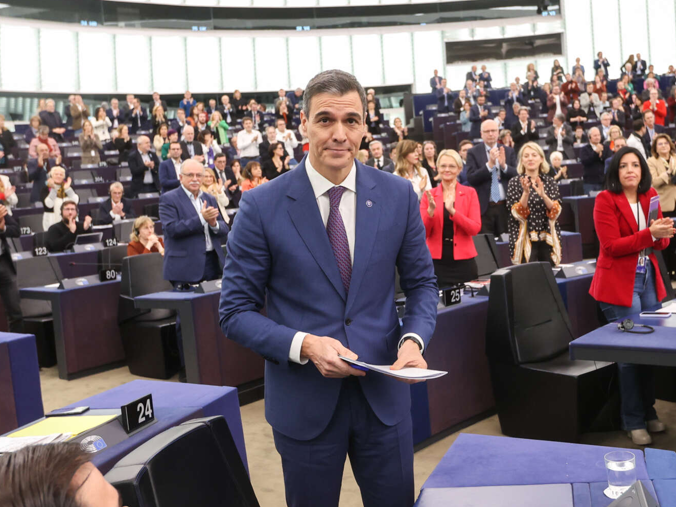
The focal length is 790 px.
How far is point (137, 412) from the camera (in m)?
2.252
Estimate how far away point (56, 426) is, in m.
2.215
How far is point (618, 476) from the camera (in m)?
1.639
